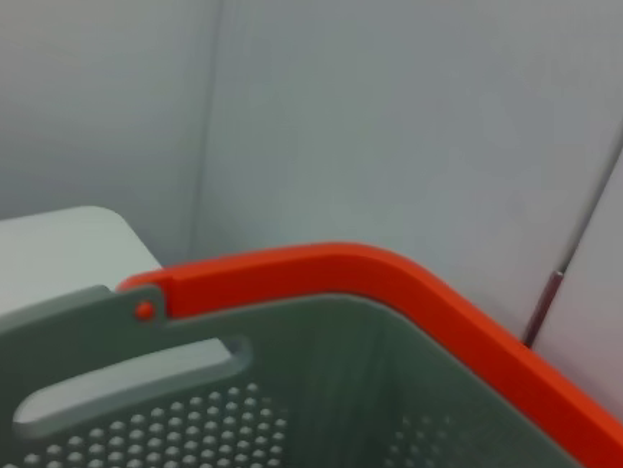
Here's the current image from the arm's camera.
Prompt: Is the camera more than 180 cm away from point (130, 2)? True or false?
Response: False.

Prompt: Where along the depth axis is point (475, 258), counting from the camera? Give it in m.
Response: It's 0.502 m away.

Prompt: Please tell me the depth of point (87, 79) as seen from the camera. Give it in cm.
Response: 76.6 cm or so.

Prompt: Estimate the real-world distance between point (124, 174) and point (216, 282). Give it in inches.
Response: approx 19.0 in

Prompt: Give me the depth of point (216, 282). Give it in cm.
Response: Approximately 37.7 cm.

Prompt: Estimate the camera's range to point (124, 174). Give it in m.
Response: Around 0.831 m.

